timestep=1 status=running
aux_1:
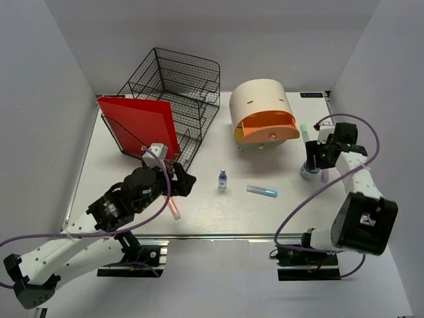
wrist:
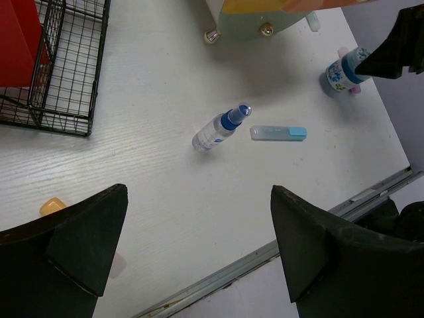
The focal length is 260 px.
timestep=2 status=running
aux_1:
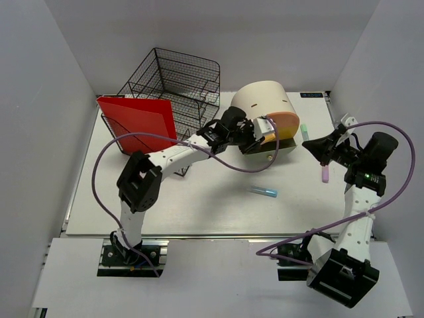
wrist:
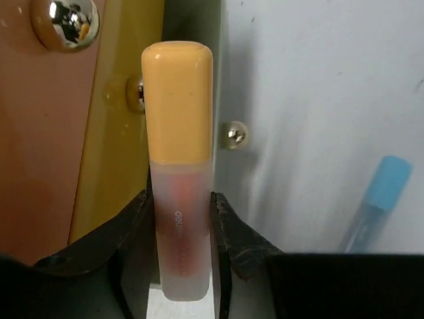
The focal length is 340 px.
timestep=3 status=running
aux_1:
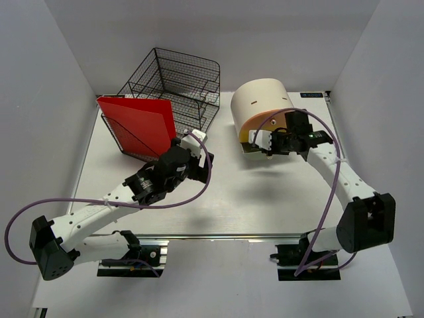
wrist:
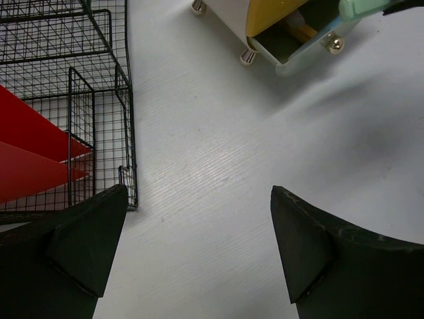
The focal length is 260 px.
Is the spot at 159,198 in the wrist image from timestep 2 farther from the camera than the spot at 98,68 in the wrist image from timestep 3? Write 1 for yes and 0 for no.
0
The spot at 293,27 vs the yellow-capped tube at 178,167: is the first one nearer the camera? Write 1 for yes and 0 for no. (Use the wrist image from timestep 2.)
0
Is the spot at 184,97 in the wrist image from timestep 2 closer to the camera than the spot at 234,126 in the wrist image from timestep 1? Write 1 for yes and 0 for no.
1
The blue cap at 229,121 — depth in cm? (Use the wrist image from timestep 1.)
31.3 cm
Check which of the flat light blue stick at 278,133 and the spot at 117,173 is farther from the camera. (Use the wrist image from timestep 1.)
The flat light blue stick at 278,133
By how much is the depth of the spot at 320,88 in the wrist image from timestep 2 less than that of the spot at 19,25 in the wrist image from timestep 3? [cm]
11.8 cm
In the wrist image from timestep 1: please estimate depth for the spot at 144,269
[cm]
33.4 cm
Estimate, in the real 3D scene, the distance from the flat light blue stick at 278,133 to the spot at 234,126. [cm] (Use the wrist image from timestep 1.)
17.1 cm
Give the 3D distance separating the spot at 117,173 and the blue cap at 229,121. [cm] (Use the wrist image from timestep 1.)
16.3 cm
